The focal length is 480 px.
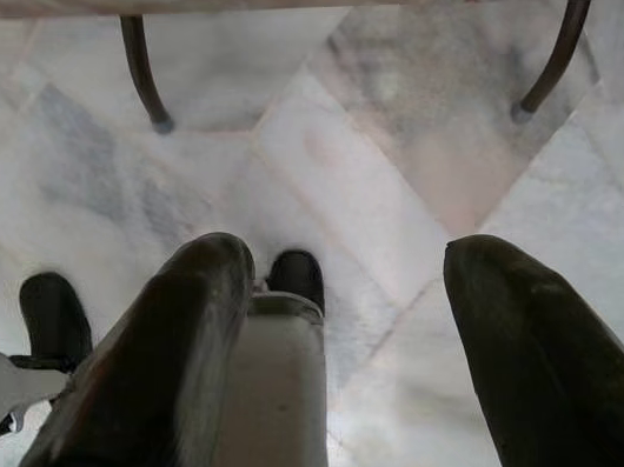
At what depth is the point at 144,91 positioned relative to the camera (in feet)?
1.712

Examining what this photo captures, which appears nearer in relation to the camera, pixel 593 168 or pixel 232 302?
pixel 232 302

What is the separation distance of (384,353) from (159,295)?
60.4cm

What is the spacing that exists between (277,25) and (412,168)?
0.855ft

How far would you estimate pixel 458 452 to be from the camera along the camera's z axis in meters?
0.653

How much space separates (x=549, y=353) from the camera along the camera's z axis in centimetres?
6.3

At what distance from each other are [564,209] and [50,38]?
0.721 metres

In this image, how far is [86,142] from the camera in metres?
0.618

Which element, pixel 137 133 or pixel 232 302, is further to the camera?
pixel 137 133

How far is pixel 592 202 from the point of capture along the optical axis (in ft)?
2.065

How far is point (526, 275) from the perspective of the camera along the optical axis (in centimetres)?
7.6

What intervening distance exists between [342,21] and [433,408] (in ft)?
1.762

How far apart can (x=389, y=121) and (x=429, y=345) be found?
0.307m

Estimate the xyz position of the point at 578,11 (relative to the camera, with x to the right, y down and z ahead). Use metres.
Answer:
(0.269, -0.224, 0.457)

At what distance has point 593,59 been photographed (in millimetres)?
616

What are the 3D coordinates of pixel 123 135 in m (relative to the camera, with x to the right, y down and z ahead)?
(-0.249, -0.129, 0.617)

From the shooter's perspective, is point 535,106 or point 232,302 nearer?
point 232,302

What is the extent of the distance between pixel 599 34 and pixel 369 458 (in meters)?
0.658

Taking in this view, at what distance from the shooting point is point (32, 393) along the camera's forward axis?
463 millimetres

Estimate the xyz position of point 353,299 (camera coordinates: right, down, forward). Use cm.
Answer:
(5.6, 8.8, 63.6)

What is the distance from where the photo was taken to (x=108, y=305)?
2.090 ft
